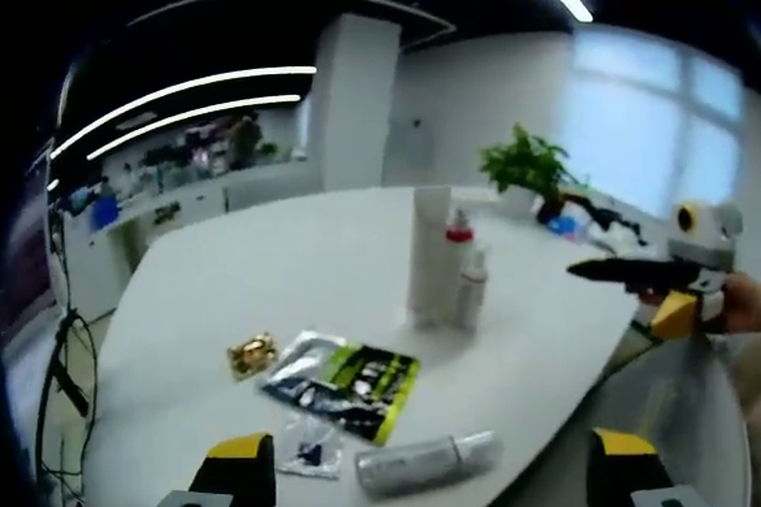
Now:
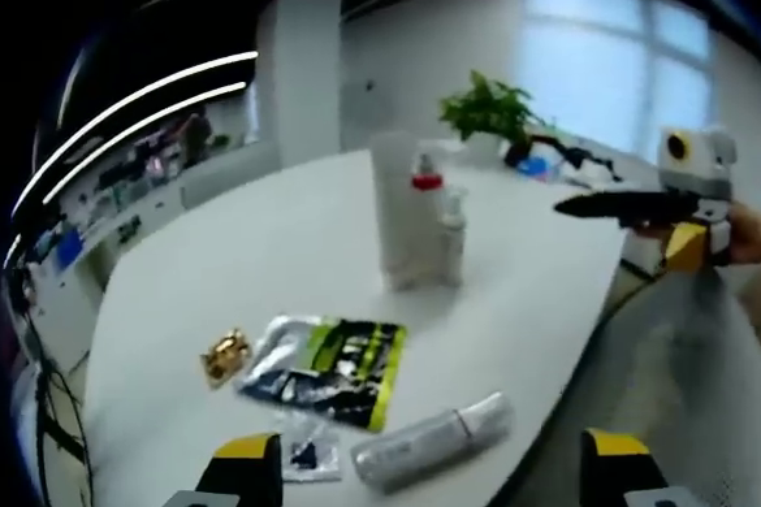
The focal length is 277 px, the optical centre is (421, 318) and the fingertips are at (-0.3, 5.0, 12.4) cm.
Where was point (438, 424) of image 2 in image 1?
[434, 448]
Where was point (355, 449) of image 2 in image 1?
[358, 456]
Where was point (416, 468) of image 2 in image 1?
[410, 481]
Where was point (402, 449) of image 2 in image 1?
[400, 463]
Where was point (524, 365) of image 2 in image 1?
[520, 411]
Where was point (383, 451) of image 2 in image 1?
[383, 462]
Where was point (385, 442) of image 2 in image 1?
[386, 455]
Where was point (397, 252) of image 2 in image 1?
[422, 294]
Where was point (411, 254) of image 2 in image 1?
[435, 297]
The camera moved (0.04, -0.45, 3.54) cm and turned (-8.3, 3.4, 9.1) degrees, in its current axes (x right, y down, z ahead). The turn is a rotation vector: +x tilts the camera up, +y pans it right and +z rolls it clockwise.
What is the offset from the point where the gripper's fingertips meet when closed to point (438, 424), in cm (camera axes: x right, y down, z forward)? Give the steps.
In image 1: (434, 448)
Lens distortion: too large to triangulate
Estimated depth ≈ 18.5 cm
Right of the camera ≈ 1.2 cm
Down from the camera ≈ 7.5 cm
From the fingertips = (right, down, depth) − fingertips = (1.2, 7.5, 18.5) − (-0.3, 5.0, 12.4) = (1.5, 2.5, 6.1) cm
Is that point where the fingertips would close? no
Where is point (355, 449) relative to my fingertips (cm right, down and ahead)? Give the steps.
In image 1: (358, 456)
Lens distortion: too large to triangulate
Estimated depth ≈ 17.5 cm
Right of the camera ≈ -4.7 cm
Down from the camera ≈ 9.2 cm
From the fingertips = (right, down, depth) − fingertips = (-4.7, 9.2, 17.5) − (-0.3, 5.0, 12.4) = (-4.4, 4.2, 5.1) cm
Is that point where the fingertips would close? no
